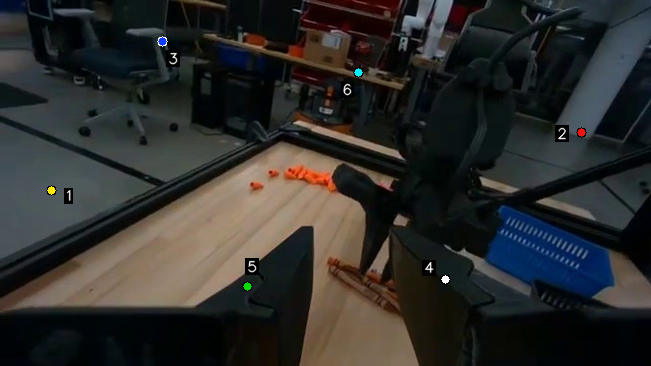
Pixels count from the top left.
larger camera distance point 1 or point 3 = point 3
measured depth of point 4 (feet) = 0.2
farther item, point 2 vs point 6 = point 2
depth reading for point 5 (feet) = 0.2
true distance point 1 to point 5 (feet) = 7.3
